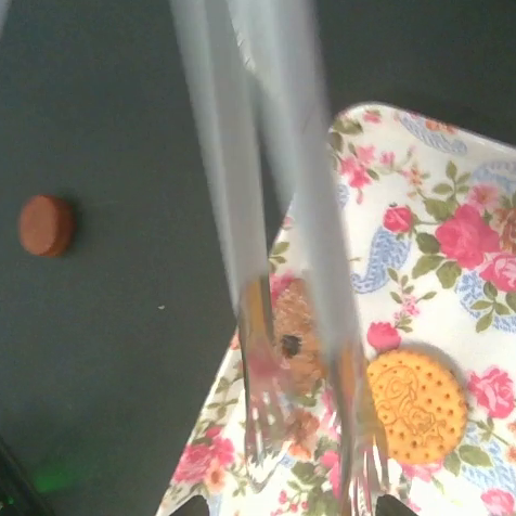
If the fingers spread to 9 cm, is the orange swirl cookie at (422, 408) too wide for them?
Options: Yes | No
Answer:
No
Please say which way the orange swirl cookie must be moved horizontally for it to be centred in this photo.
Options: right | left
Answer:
left
